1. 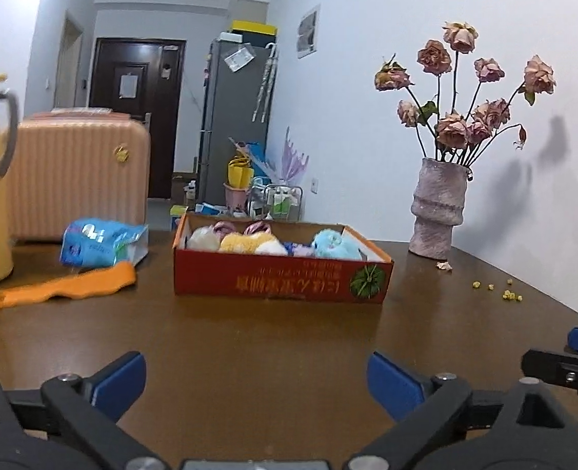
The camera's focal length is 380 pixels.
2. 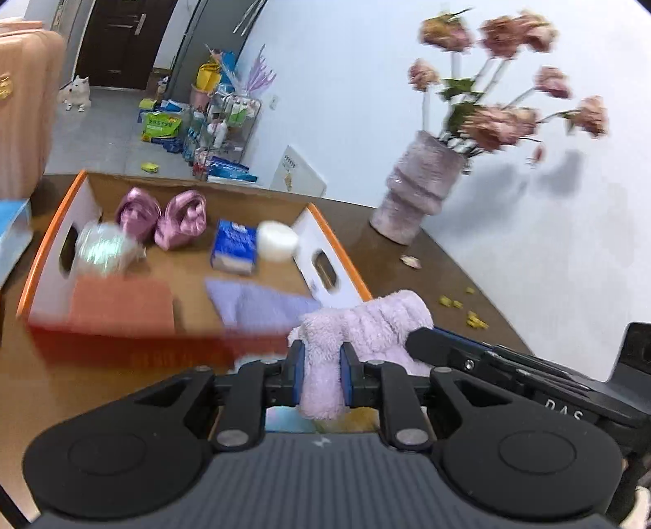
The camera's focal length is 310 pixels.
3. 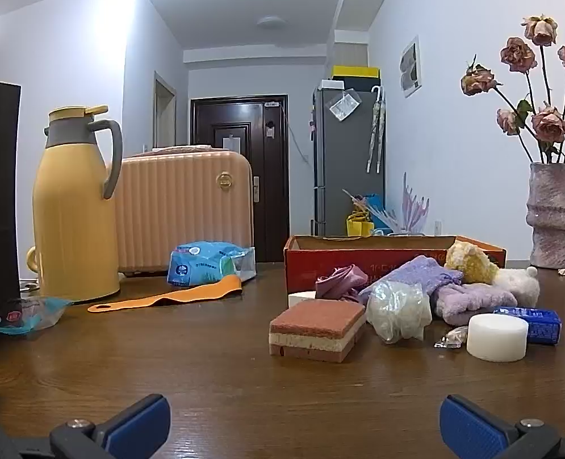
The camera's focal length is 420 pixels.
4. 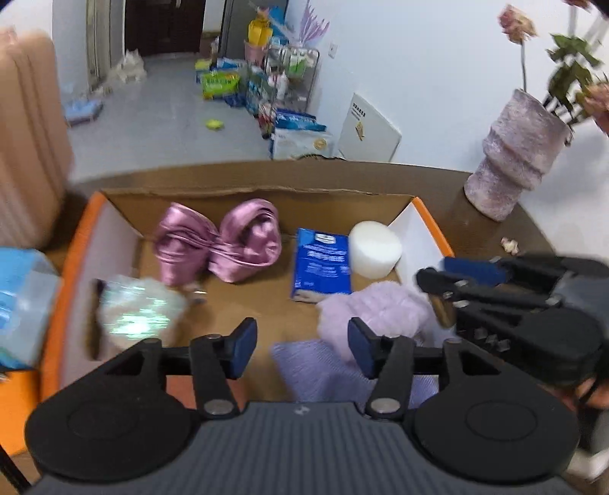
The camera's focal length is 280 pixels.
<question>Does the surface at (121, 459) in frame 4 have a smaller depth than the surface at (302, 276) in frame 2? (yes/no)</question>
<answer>yes</answer>
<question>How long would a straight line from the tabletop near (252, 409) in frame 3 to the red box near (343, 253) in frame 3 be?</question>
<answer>33.3 centimetres</answer>
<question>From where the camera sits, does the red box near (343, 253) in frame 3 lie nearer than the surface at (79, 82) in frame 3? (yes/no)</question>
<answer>yes</answer>
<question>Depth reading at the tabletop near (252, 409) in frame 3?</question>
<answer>27.7 centimetres</answer>
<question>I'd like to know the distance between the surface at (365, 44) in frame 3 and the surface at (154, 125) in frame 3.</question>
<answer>212.9 centimetres</answer>
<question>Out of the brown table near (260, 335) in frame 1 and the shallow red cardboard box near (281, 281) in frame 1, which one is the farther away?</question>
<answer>the shallow red cardboard box</answer>
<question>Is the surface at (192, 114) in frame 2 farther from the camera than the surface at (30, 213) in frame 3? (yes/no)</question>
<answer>no</answer>
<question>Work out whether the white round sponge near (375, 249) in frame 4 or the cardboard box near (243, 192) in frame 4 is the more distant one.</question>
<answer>the white round sponge</answer>
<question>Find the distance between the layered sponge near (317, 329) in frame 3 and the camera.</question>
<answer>36.1 centimetres</answer>
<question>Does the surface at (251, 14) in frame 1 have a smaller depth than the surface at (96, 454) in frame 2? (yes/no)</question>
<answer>no</answer>
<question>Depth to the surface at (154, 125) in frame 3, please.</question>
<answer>375.4 centimetres</answer>
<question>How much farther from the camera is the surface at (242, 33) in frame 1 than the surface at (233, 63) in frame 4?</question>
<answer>102.4 centimetres</answer>
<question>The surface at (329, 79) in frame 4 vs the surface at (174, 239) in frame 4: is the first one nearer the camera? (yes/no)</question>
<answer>no</answer>
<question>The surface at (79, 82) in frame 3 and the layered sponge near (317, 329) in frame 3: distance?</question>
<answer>317.5 centimetres</answer>
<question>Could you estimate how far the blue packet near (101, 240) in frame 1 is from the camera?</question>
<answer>55.9 centimetres</answer>
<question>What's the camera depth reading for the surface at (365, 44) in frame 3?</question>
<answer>381.6 centimetres</answer>
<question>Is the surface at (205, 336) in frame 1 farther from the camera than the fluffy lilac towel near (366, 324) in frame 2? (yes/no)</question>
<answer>yes</answer>
